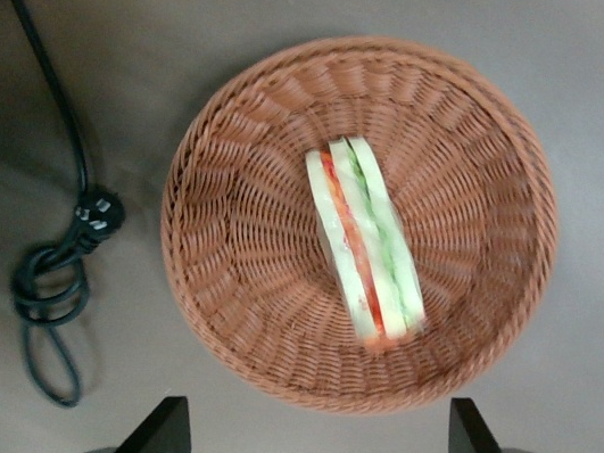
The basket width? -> 0.289 m
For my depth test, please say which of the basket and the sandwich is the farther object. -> The basket is further away.
